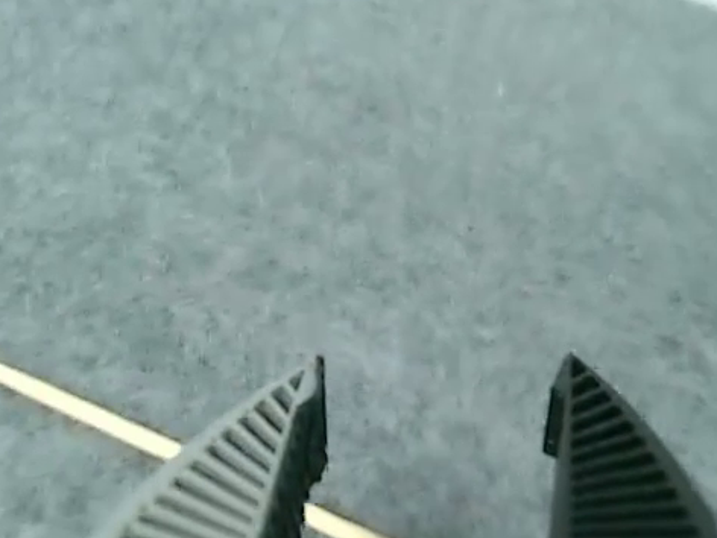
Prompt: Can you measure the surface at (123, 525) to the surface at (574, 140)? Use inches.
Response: 9.7 inches

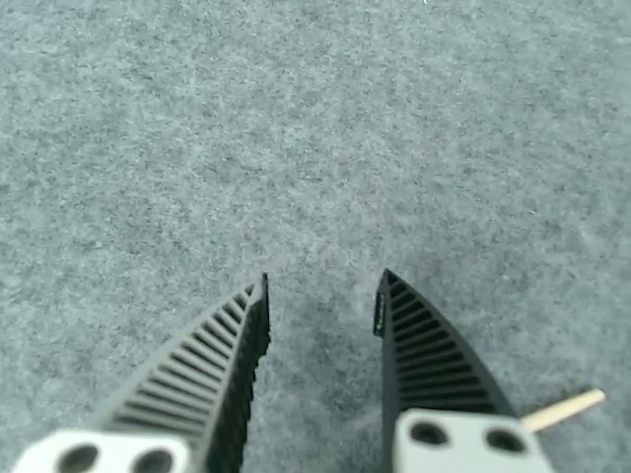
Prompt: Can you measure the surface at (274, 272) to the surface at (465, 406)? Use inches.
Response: 3.9 inches

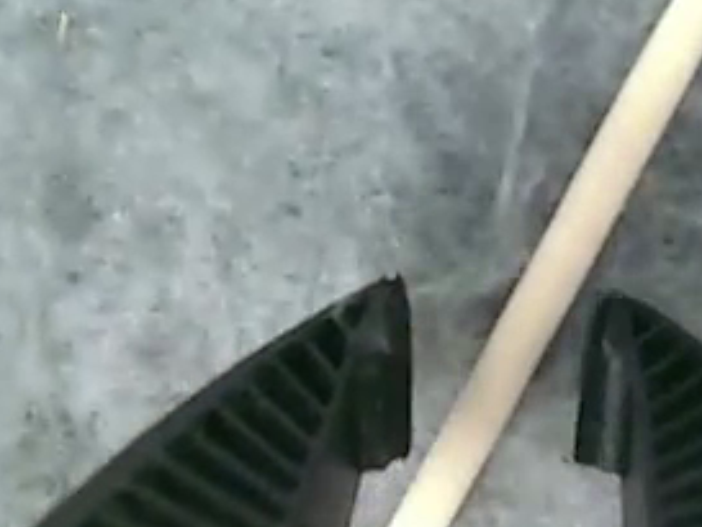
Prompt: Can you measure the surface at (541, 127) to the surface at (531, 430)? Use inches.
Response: 1.3 inches

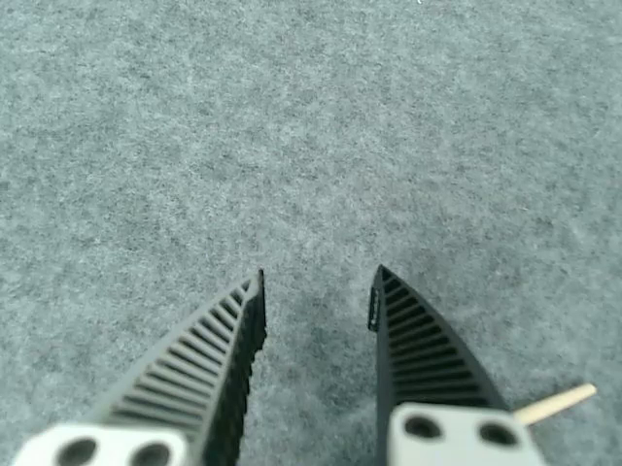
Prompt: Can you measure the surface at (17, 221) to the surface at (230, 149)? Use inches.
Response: 3.3 inches

